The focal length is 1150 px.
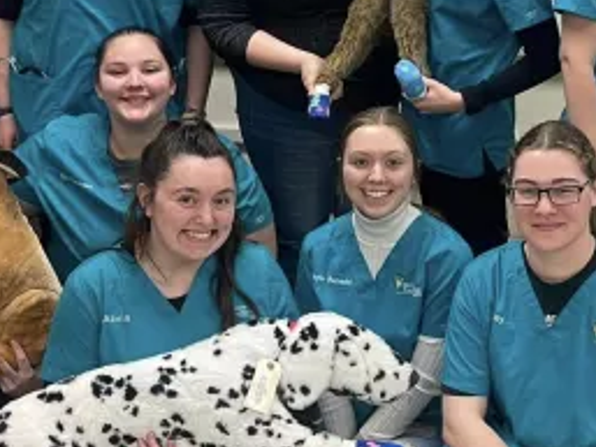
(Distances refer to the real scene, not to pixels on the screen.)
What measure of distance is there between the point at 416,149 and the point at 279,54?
1.41ft

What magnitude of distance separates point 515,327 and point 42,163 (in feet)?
3.56

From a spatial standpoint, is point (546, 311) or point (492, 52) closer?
point (546, 311)

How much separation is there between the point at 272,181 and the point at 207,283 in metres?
0.58

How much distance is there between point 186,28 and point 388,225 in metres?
0.88

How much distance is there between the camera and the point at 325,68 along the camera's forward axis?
2454 mm

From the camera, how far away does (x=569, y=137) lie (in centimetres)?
190

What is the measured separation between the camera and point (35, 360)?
2.34 metres

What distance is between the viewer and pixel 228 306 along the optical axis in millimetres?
2145

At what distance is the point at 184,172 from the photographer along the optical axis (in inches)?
80.7

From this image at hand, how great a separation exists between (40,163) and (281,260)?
0.59 meters

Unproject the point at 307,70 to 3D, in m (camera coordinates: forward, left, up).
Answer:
(2.46, -0.02, 0.33)

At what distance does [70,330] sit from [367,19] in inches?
34.5

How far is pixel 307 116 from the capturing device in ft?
8.51

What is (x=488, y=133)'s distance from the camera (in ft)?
8.24

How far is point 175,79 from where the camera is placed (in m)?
2.72

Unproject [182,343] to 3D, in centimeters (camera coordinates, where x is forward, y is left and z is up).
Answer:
(214, 20, -22)

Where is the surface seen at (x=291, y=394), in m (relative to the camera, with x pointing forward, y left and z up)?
(2.06, 0.01, -0.30)

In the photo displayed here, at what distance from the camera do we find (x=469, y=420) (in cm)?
201
